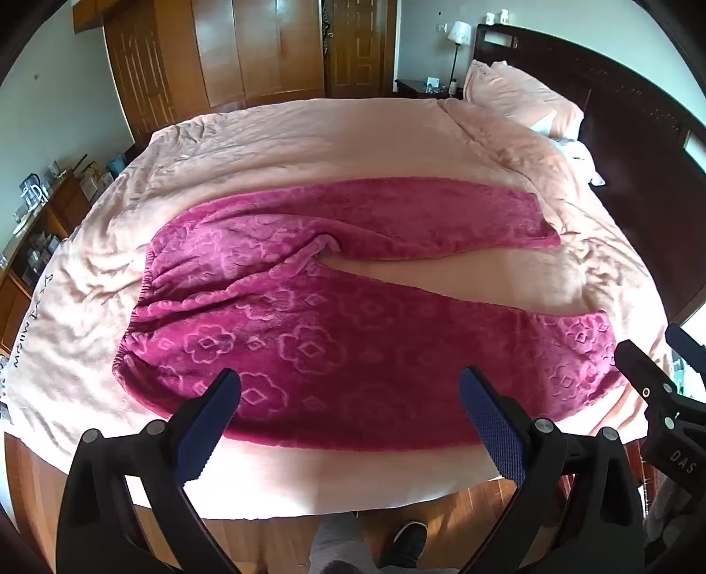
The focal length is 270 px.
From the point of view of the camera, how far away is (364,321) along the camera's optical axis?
0.377 metres

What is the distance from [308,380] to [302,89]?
260.6 cm

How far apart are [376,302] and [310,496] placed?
29.0 centimetres

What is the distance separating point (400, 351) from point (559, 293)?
1.178 ft

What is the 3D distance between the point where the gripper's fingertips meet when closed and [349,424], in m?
0.217

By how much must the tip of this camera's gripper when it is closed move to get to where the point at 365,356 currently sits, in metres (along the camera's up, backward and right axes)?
(-0.050, -0.222, 0.019)

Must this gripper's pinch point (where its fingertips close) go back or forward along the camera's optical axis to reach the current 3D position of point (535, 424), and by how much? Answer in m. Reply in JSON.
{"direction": "back", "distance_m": 0.064}

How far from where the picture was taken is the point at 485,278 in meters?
0.429

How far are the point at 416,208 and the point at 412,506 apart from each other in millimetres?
865

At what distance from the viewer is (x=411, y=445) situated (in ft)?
0.963

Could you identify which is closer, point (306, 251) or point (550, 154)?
point (306, 251)

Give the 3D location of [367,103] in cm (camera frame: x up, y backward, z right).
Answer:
(96.7, -114.8, 8.5)

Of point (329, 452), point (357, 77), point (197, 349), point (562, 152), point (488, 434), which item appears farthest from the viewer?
point (357, 77)

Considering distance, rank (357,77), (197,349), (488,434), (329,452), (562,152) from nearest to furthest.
(488,434)
(329,452)
(197,349)
(562,152)
(357,77)

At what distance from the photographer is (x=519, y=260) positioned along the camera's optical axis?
0.460 m

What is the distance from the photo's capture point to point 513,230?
0.489 meters

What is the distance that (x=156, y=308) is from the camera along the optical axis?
366 millimetres

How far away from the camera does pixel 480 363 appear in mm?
344

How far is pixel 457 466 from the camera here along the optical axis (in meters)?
0.294

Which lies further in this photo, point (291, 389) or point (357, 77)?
point (357, 77)

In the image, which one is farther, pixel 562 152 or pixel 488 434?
pixel 562 152

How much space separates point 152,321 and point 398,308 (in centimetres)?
40.1

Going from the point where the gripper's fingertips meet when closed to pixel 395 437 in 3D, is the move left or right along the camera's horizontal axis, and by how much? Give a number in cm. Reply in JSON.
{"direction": "right", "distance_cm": 5.5}

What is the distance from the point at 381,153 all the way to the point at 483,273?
1.731 ft

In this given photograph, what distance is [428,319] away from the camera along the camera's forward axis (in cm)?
37.6

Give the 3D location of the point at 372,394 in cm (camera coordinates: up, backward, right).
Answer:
(-12.9, -32.7, 2.7)

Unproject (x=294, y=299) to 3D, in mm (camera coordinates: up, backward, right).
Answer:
(-10, -392, -83)
